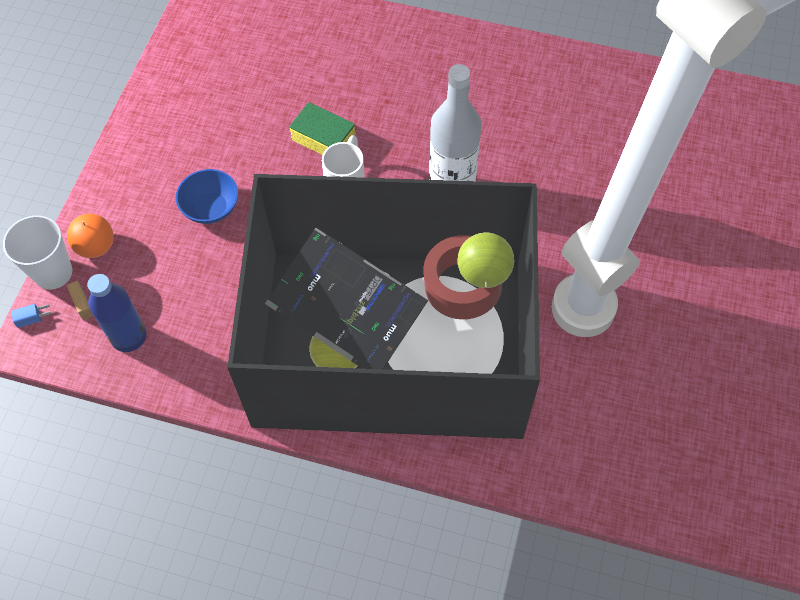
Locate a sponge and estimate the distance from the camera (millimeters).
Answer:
(320,128), 1692 millimeters

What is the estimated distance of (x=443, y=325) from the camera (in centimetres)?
148.1

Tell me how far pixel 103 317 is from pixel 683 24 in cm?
88.0

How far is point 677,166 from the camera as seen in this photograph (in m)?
1.697

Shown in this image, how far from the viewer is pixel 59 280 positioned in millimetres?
1583

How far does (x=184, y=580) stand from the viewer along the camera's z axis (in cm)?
211.8

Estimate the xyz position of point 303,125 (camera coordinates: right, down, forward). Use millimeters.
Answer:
(-162, -293, 1695)

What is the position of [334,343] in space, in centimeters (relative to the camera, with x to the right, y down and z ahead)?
(-9.1, 6.0, 139.6)

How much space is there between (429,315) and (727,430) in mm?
468

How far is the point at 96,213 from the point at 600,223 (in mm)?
834

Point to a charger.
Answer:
(28, 315)

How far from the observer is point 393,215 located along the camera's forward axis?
150.2 cm

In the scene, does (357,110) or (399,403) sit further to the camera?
(357,110)

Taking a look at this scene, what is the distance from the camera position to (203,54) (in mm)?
1820

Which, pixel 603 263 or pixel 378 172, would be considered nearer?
pixel 603 263

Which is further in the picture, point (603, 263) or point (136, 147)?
point (136, 147)

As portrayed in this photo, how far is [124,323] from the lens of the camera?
4.840 ft

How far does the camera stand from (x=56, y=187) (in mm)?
2580

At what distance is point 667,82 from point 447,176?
521mm
